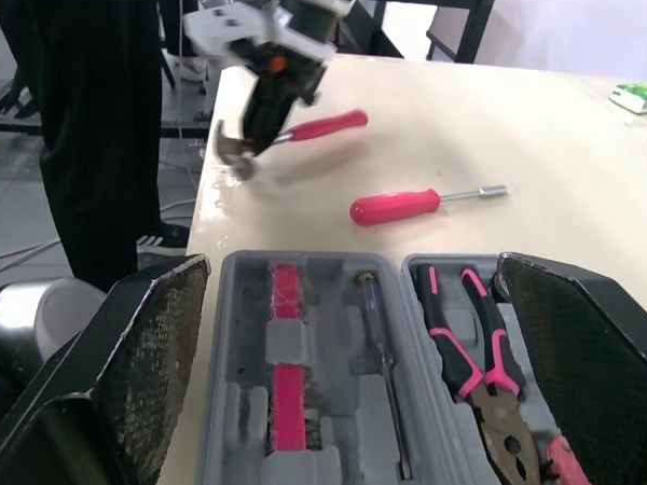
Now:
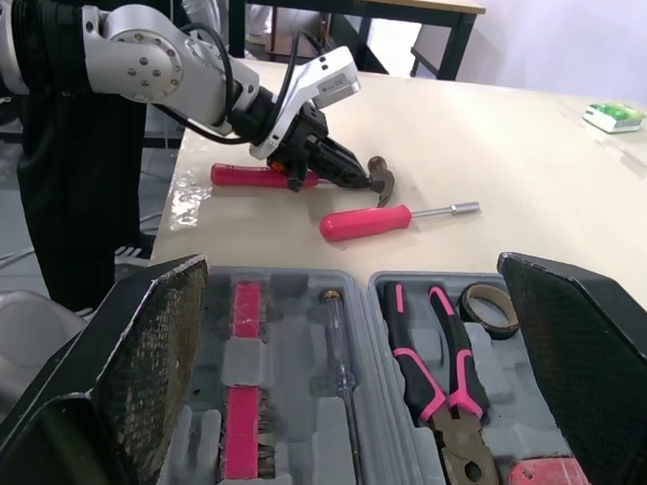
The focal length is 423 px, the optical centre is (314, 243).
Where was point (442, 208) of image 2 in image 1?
[470, 192]
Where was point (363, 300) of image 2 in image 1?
[398, 282]
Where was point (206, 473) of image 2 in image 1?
[257, 445]
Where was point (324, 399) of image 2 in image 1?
[365, 376]
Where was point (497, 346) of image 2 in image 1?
hidden
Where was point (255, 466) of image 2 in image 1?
[303, 438]
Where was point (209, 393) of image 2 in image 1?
[253, 372]
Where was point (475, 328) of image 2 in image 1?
[508, 308]
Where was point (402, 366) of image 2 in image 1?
[439, 346]
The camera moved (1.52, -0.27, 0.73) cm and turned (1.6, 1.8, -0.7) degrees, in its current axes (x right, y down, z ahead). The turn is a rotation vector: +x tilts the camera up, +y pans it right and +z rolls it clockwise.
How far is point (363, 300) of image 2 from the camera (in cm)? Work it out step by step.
Match in image 1: (398, 282)
Lens distortion: small
Corrected for the turn = (398, 282) rotated by (-1.6, -1.8, 0.7) degrees = (384, 295)
Shift in x = 384 - 363 = 21 px
Pixels from centre = 384 - 314 = 70 px
Depth = (focal length * move right - pixels from centre * move ahead) / shift = (423 * 1.52 - 70 * 0.73) / 21 = (642.96 - 51.1) / 21 = 591.86 / 21 = 28.2 cm
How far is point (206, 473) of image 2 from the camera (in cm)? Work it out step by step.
Match in image 1: (257, 445)
Lens distortion: small
Corrected for the turn = (257, 445) rotated by (-1.6, -1.8, 0.7) degrees = (240, 460)
Shift in x = 240 - 206 = 34 px
Pixels from centre = 240 - 314 = -74 px
Depth = (focal length * move right - pixels from centre * move ahead) / shift = (423 * 1.52 - (-74) * 0.73) / 34 = (642.96 - (-54.02)) / 34 = 696.98 / 34 = 20.5 cm
